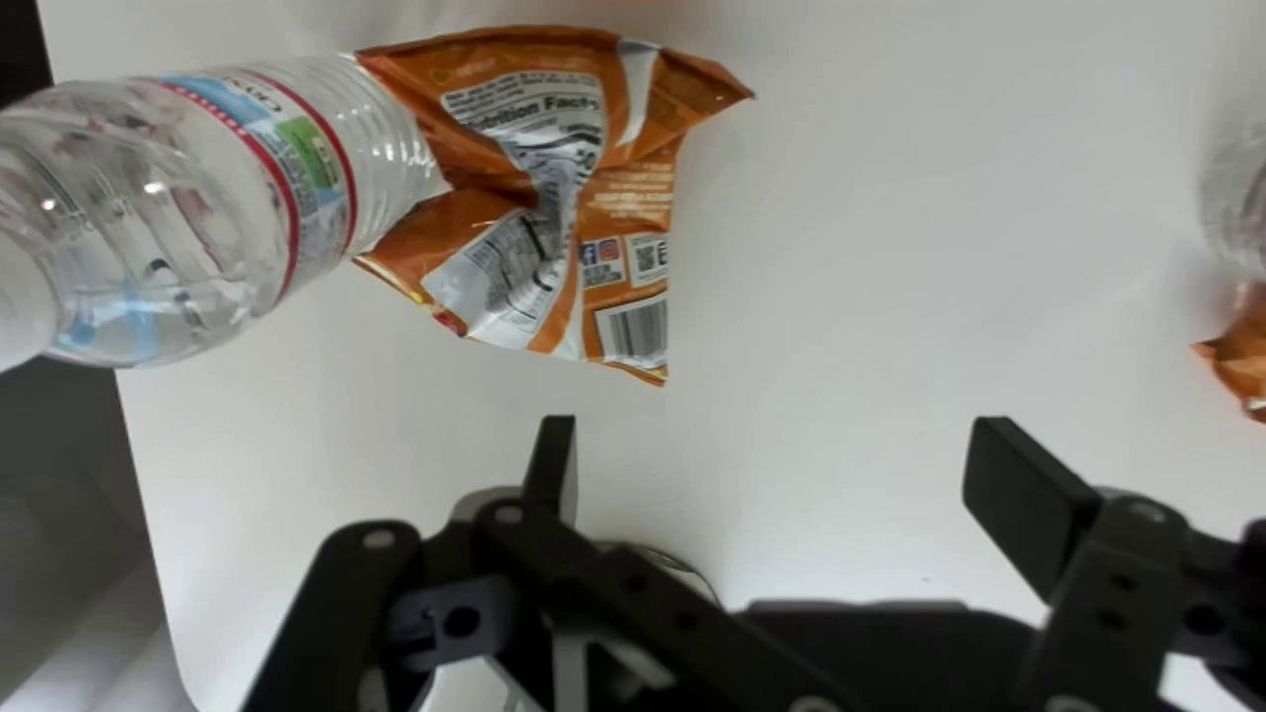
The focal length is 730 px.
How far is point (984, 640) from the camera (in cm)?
9.0
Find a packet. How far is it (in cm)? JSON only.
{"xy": [556, 110], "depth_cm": 23.1}
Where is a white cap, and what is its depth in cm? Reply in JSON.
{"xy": [28, 300], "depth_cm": 13.4}
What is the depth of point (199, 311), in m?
0.163
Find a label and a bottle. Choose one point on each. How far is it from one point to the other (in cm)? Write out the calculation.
Label: pixel (274, 122), depth ≈ 17.7 cm
Bottle: pixel (200, 184), depth ≈ 15.7 cm
Gap in the image plane ≈ 2.1 cm
Depth gap = 17.7 - 15.7 = 2.0 cm
Total distance = sqrt(gap in the image plane^2 + depth gap^2) = sqrt(2.1^2 + 2.0^2) = 2.9 cm
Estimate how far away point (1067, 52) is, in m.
0.270
